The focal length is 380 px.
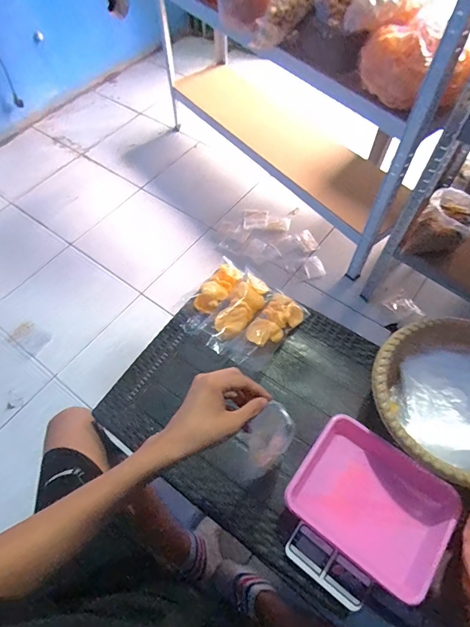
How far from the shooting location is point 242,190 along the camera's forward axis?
203.6 cm

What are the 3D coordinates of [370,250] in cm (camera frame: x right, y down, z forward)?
(48.4, -22.6, 135.0)

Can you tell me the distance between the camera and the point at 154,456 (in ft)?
1.362

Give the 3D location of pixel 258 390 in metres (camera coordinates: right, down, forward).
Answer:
(0.031, 0.102, 0.498)

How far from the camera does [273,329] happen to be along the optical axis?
0.769 m

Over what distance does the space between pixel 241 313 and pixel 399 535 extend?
0.472m

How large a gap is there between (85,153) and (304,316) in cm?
158.6

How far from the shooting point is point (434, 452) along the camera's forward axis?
0.647 metres

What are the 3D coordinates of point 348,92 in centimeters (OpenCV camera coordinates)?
(32.2, -62.7, 107.8)

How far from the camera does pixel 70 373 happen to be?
4.302 feet

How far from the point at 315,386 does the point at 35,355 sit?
1009 mm

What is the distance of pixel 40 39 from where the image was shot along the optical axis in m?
1.847

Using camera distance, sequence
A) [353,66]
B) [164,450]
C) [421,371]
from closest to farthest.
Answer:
[164,450] → [421,371] → [353,66]

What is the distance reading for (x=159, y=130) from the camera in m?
2.076

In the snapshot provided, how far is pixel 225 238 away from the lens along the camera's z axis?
1.568 metres

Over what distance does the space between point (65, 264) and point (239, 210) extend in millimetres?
786

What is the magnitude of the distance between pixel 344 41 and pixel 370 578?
3.903 feet

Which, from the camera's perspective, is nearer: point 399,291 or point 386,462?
point 386,462

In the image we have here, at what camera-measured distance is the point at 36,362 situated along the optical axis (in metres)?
1.296

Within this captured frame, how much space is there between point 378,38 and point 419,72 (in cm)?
14.1

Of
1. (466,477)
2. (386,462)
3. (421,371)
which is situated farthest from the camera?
(421,371)

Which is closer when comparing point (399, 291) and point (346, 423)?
point (346, 423)
